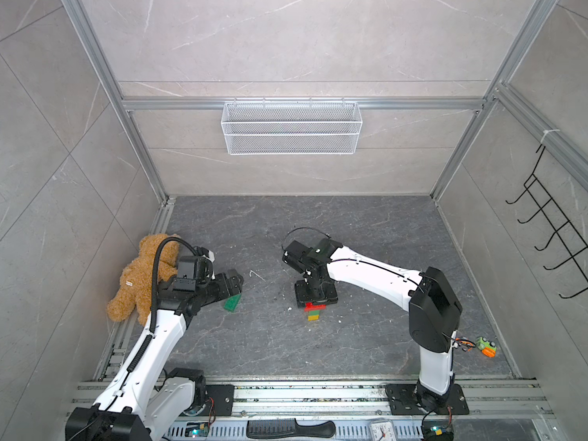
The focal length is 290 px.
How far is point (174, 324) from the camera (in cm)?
52.7
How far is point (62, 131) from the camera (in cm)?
71.4
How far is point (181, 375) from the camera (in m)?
0.653
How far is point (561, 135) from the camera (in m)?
0.699
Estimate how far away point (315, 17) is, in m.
0.762
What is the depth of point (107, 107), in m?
0.900
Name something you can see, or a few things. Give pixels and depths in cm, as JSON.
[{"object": "long green lego brick", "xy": [230, 303], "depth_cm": 91.2}, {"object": "aluminium mounting rail", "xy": [490, 400], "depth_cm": 76.4}, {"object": "black wire hook rack", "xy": [567, 261], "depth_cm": 66.3}, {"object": "white wire mesh basket", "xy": [259, 131], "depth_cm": 90.2}]
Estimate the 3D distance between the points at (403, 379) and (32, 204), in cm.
102.2
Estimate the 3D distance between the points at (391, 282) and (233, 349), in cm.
53.7
